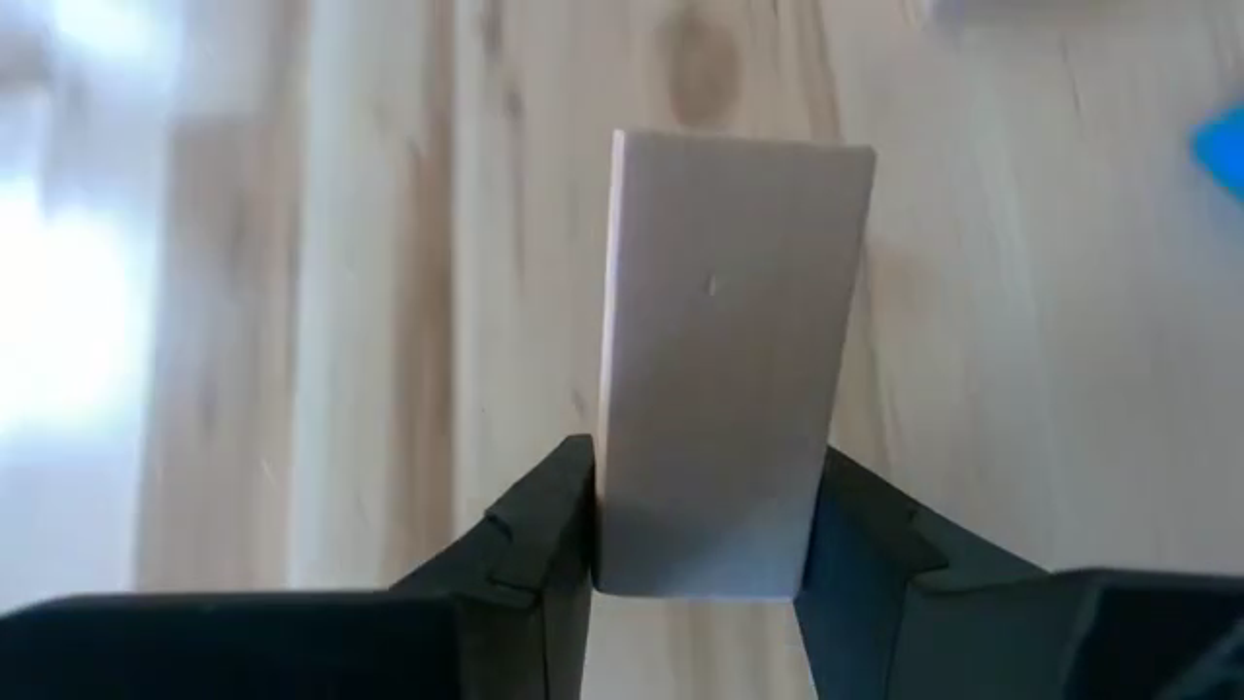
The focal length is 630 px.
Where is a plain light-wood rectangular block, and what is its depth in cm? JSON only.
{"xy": [735, 212], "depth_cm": 7.1}
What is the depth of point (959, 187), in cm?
14.2
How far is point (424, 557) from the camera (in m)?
0.149
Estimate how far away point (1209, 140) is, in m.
0.130
